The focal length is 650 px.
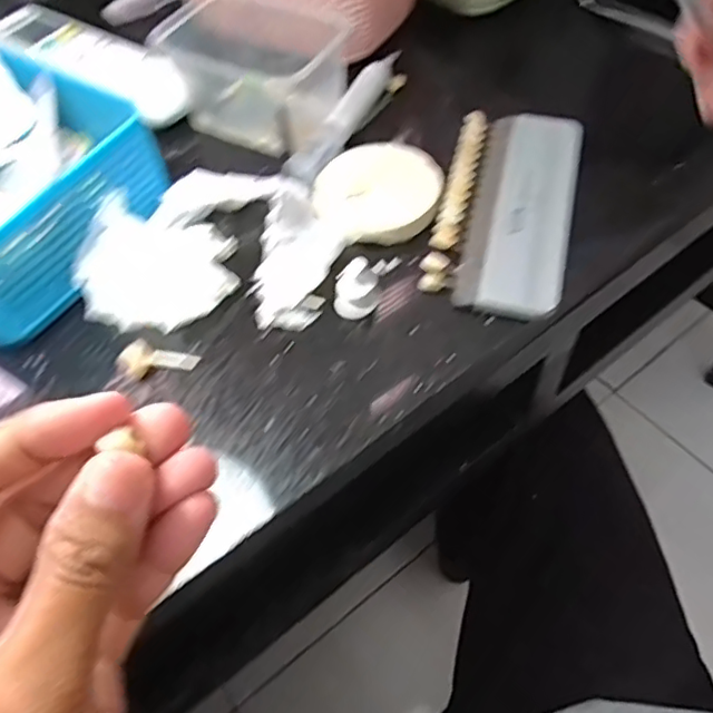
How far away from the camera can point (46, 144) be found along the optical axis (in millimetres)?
338

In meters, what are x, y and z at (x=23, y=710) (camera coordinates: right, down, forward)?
(-0.064, 0.069, 0.126)

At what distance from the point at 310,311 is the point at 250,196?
0.252ft

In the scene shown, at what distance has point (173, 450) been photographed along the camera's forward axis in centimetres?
16.7

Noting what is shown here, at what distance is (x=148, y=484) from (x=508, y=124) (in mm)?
320

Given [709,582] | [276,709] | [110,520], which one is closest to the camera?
[110,520]

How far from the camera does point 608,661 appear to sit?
0.497 m

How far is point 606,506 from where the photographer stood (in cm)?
54.9

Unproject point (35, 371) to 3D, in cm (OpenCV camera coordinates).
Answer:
(-16.0, 0.7, 32.3)

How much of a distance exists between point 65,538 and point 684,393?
1.397 meters

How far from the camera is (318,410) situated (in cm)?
29.9

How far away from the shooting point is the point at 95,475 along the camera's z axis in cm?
15.4

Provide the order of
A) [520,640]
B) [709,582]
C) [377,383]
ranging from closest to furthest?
[377,383], [520,640], [709,582]

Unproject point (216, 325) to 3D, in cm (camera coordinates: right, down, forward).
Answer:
(-7.0, -1.5, 32.4)

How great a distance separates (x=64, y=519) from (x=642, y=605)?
49.1 cm

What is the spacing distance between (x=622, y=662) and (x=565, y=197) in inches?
14.20

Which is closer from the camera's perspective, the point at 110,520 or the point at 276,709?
the point at 110,520

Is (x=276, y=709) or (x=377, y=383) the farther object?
(x=276, y=709)

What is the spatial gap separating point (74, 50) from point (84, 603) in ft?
1.366

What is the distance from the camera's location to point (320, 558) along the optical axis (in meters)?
0.370

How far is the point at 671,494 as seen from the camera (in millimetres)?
1068

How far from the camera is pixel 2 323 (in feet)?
1.033

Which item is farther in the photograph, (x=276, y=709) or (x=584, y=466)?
(x=276, y=709)
